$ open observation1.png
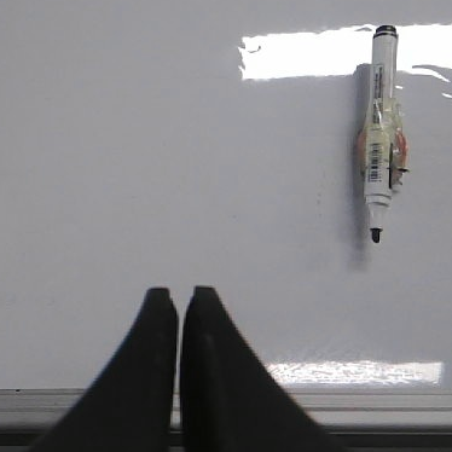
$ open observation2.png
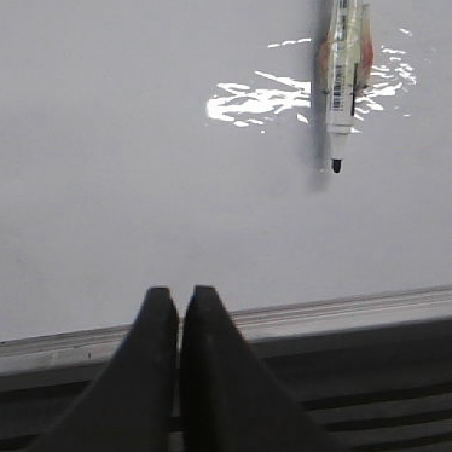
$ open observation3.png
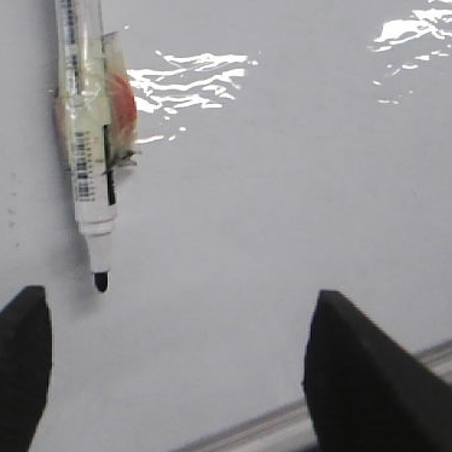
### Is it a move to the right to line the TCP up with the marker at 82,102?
No

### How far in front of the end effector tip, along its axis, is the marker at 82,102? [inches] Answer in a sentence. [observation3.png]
Along where the gripper points, the separation between its tips and the marker at 82,102 is 3.9 inches.

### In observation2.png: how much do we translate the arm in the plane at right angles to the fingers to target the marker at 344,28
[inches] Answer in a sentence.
To aim the arm at the marker at 344,28, jog it 3.4 inches right and 1.1 inches up.

